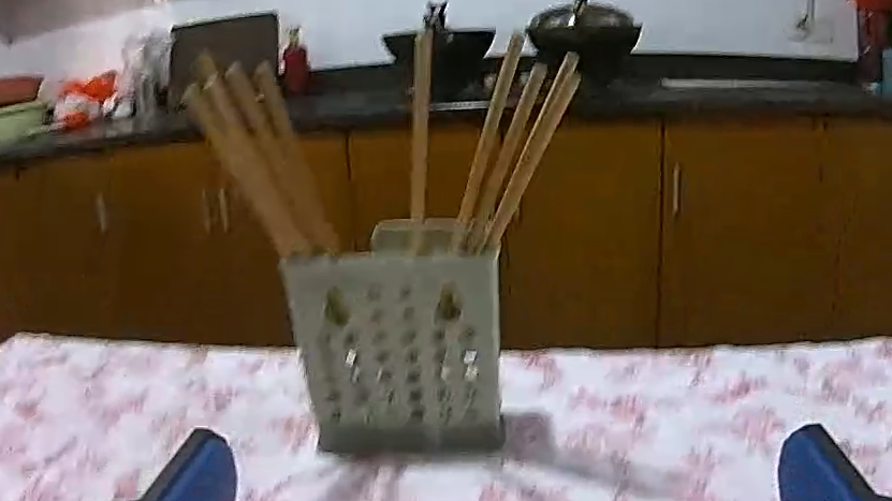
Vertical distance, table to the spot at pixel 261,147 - 21 centimeters
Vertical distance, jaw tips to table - 18 centimeters
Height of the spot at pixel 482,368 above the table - 6 centimeters
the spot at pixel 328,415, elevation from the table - 3 centimeters
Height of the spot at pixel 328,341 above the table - 8 centimeters
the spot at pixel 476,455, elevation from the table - 0 centimeters
